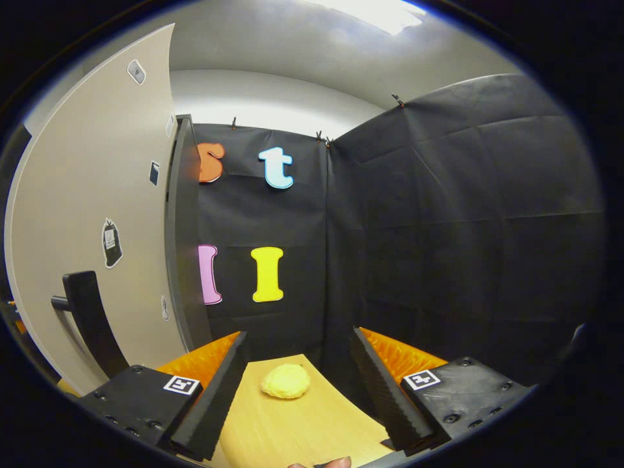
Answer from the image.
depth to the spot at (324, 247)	40.6 inches
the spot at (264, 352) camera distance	33.4 inches
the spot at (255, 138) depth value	35.4 inches
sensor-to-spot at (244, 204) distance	33.7 inches
